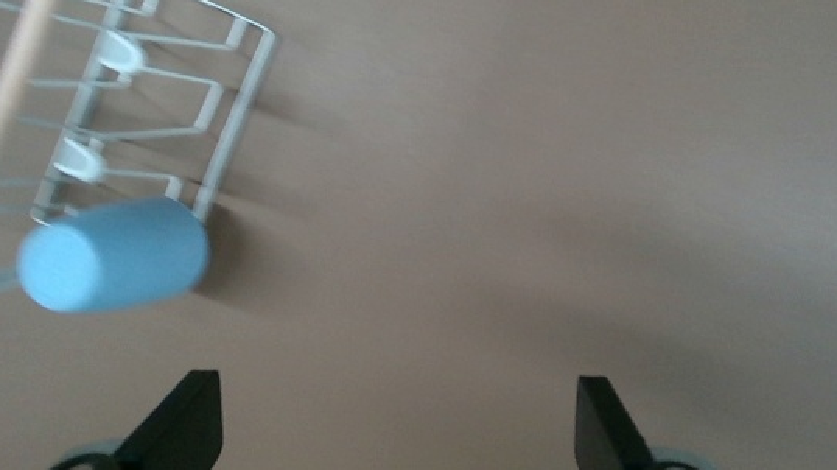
The real width of the light-blue cup at (129, 252) is roughly seven centimetres.
The light-blue cup at (129, 252) appears at a camera distance of thirty-seven centimetres.
Physically, the light-blue cup at (129, 252) is about twelve centimetres in length.
